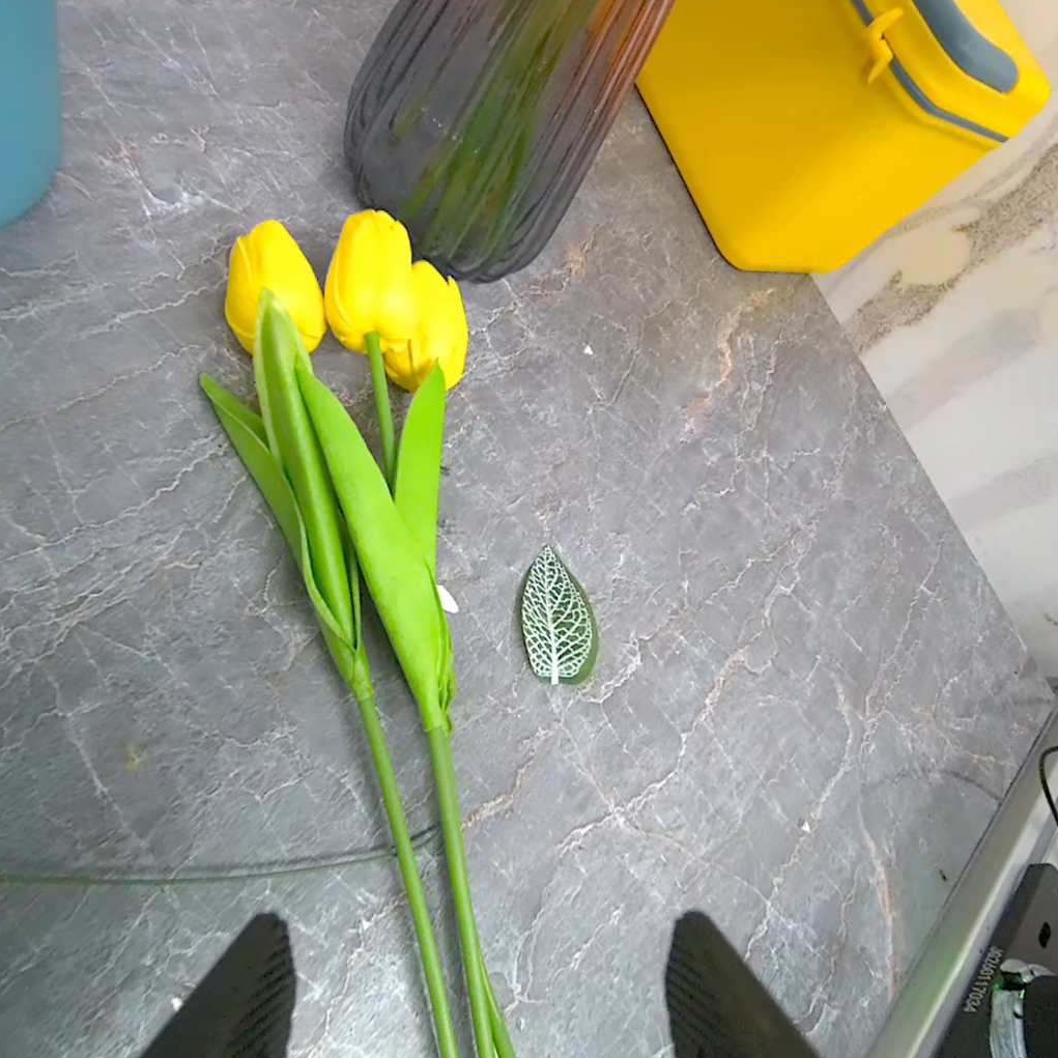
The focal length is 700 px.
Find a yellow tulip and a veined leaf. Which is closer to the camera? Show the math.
Yellow tulip: at (264, 267), depth ≈ 22.9 cm
Veined leaf: at (554, 612), depth ≈ 27.8 cm
Depths: 22.9 < 27.8
Answer: yellow tulip
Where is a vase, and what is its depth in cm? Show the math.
Position in the image: (513, 43)
Edge pixels: (391, 12), (609, 128)
Span in the image = √((609 - 391)² + (128 - 12)²) = 247 px
Real span ≈ 9.1 cm
Distance = focal length × real span / span in the image = 700 × 9.1 / 247 = 25.8 cm
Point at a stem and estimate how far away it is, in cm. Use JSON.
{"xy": [368, 708], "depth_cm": 21.4}
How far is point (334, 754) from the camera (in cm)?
21.4
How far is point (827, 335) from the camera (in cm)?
50.0
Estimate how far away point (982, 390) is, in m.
0.524
